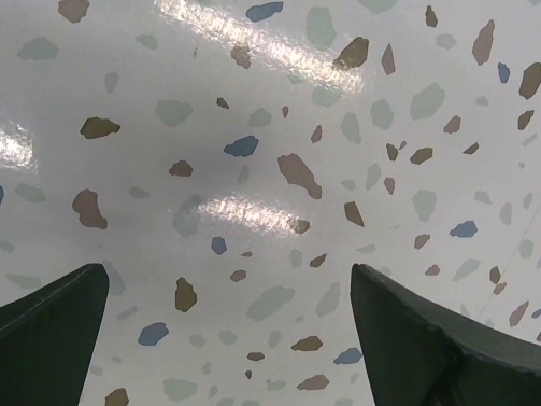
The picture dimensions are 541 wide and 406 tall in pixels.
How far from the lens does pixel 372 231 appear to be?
23.1 cm

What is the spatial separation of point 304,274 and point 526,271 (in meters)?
0.163

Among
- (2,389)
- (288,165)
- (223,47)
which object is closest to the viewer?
(2,389)

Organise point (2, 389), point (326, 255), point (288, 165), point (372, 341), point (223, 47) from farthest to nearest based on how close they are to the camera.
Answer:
point (326, 255), point (288, 165), point (223, 47), point (372, 341), point (2, 389)

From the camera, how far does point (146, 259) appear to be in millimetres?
193

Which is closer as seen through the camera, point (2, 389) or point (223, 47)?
point (2, 389)

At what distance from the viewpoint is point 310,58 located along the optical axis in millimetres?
187

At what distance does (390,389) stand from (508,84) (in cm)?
18.8

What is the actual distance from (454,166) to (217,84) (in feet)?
0.457

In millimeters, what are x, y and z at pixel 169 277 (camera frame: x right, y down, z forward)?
(-49, 36, 200)

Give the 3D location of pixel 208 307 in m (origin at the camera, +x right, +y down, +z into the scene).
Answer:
(-0.032, 0.053, 0.213)

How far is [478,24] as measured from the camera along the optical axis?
210 millimetres

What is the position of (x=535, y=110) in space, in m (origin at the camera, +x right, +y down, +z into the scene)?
(0.148, -0.052, 0.240)

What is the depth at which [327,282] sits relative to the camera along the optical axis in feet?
0.764

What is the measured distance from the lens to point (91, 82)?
0.529ft

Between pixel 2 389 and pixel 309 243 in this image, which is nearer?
pixel 2 389

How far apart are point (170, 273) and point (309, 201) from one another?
0.077m

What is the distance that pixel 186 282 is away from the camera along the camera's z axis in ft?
0.671

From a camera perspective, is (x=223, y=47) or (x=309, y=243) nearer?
(x=223, y=47)

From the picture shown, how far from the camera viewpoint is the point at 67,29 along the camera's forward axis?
0.500ft

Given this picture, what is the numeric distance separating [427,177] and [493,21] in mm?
83

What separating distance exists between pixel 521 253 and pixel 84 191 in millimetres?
264

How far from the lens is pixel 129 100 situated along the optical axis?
16.8 cm
